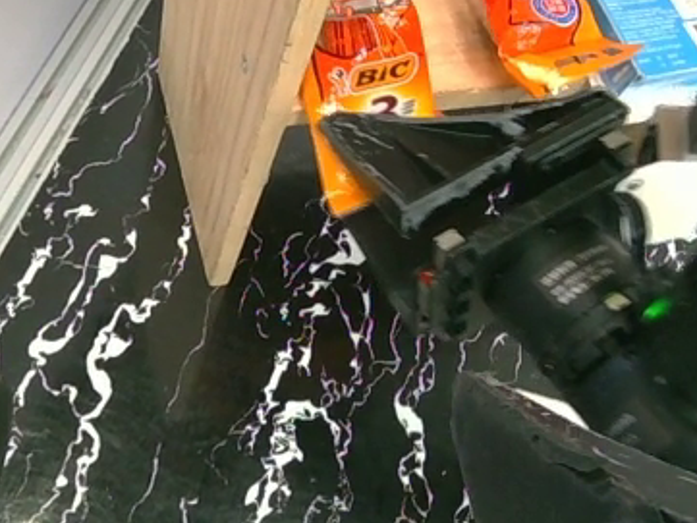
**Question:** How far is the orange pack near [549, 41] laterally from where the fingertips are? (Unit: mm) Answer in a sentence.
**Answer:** Relative to the jaws, the side-to-side position of the orange pack near [549, 41] is 153 millimetres right.

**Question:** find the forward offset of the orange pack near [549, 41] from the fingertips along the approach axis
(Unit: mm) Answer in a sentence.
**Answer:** In the gripper's forward direction, the gap from the tips to the orange pack near [549, 41] measures 260 millimetres.

